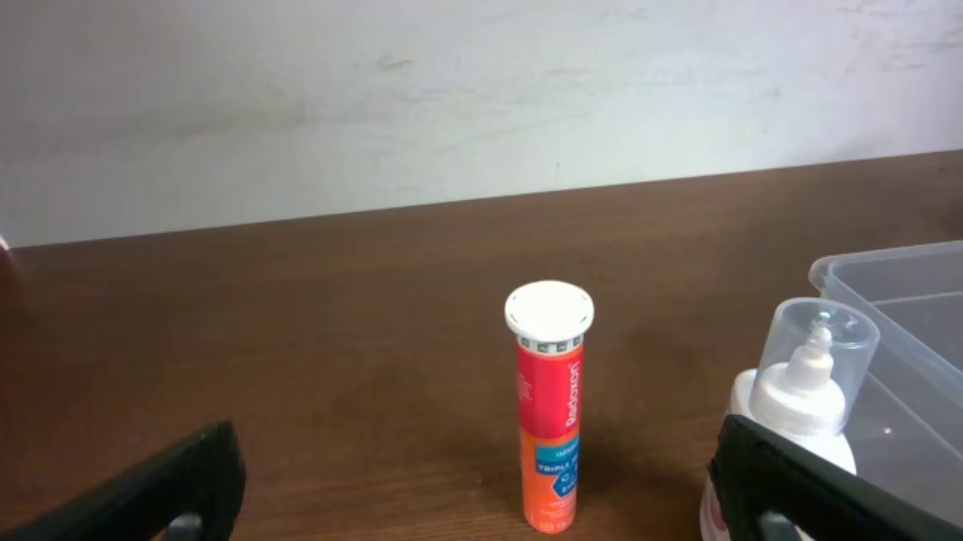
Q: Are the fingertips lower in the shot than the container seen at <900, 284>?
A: Yep
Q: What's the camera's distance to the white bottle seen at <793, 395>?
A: 0.187 m
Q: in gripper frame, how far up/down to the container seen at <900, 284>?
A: Down 0.052 m
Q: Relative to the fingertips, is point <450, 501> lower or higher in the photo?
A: Lower
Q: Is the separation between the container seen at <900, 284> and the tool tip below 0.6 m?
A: Yep
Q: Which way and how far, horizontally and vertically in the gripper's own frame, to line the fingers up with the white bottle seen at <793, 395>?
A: Right 0.120 m, down 0.053 m
